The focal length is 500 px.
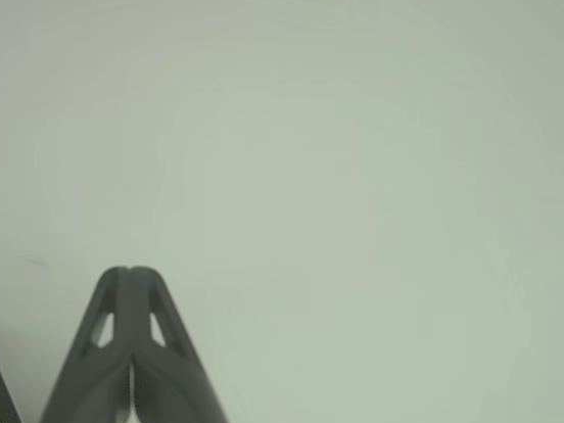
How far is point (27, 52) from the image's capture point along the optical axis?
23.99 inches

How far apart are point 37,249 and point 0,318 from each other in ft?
0.580

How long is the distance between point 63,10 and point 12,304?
1.687 feet

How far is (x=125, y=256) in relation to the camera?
765 millimetres

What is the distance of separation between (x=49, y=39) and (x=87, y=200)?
0.804ft

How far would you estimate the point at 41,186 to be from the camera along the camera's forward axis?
70.5 centimetres

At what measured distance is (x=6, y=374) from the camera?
0.848 meters

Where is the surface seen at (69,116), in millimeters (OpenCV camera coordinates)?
(-293, -134, 662)

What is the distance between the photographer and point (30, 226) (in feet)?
2.408

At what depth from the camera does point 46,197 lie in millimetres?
714

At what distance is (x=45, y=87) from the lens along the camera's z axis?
63.5 cm

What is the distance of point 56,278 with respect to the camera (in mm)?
787

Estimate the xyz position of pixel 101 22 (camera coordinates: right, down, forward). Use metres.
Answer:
(-0.226, -0.244, 0.611)

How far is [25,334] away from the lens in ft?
2.735

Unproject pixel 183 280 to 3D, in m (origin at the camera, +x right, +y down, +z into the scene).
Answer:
(-0.148, 0.108, 0.759)
